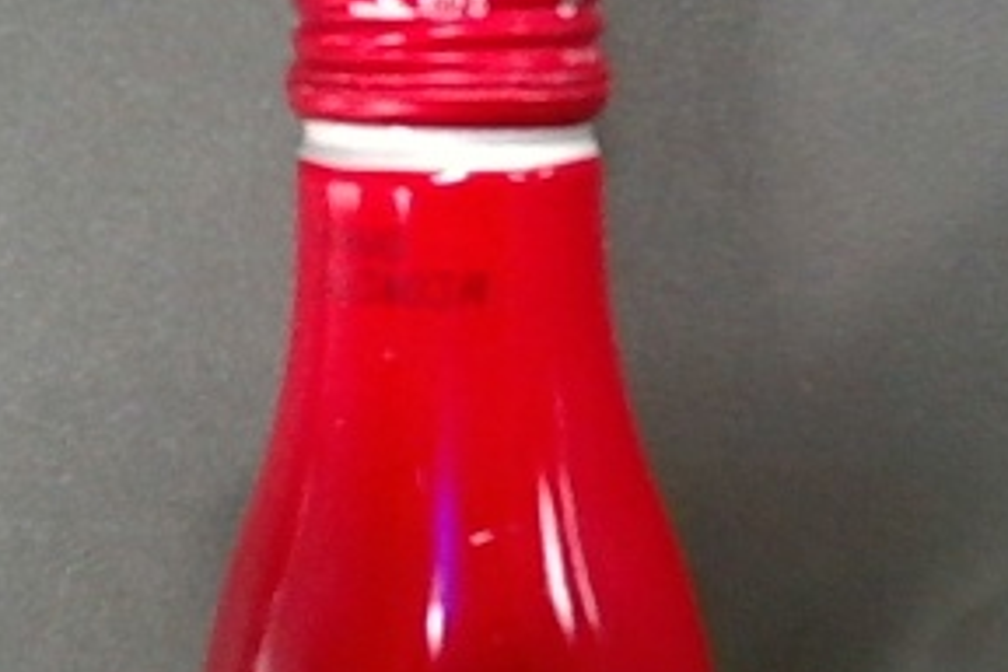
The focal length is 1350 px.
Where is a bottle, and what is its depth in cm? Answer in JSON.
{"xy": [456, 642], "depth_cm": 10.7}
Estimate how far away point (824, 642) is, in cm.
15.8
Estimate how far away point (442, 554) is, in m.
0.108
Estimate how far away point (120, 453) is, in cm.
15.6
